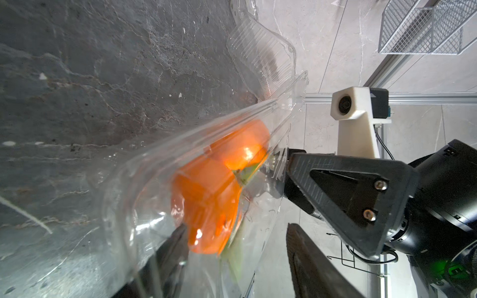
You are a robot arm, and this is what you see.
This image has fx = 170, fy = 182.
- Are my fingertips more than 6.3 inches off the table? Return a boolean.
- false
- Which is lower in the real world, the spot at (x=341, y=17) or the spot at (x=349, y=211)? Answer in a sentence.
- The one that's lower is the spot at (x=349, y=211).
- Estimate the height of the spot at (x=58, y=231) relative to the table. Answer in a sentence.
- The spot at (x=58, y=231) is 0.0 inches above the table.
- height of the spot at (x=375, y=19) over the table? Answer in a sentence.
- Measured up from the table, the spot at (x=375, y=19) is at 11.7 inches.
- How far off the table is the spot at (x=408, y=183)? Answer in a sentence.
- Measured up from the table, the spot at (x=408, y=183) is at 7.9 inches.
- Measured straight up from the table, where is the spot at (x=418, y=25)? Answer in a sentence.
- The spot at (x=418, y=25) is 13.9 inches above the table.
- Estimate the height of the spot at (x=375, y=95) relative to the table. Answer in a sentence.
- Relative to the table, the height of the spot at (x=375, y=95) is 7.9 inches.
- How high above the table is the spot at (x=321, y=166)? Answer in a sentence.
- Relative to the table, the height of the spot at (x=321, y=166) is 5.8 inches.
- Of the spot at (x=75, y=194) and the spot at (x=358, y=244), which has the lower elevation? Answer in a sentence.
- Of the spot at (x=75, y=194) and the spot at (x=358, y=244), the spot at (x=75, y=194) is lower.
